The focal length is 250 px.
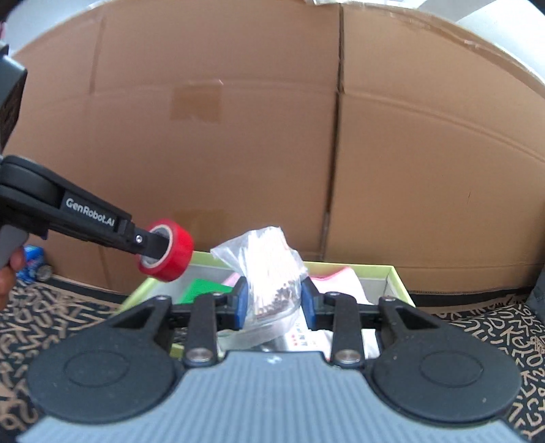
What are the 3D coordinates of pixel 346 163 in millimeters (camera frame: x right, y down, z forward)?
(88, -69, 293)

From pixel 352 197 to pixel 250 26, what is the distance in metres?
0.252

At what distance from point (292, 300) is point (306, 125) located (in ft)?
0.740

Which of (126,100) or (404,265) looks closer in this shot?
(126,100)

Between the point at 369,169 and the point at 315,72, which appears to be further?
the point at 369,169

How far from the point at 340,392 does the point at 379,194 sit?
0.295 metres

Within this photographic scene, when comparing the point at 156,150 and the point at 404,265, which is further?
the point at 404,265

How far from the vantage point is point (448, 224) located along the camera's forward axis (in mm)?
312

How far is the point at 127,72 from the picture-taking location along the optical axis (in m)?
0.255

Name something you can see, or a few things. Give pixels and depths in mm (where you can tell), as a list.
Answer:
- green packet [201,290]
- bench [494,326]
- open lime-green box [394,277]: 273 mm

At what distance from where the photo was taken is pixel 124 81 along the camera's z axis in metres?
0.259

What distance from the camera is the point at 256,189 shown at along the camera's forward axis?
310 millimetres

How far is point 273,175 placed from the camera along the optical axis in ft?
1.001

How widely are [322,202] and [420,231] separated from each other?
0.153 meters

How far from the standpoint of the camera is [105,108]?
0.269 meters

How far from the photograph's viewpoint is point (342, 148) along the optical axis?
0.944ft

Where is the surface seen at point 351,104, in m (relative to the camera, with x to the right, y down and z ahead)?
(0.093, -0.138, 0.271)

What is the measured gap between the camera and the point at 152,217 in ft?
1.044
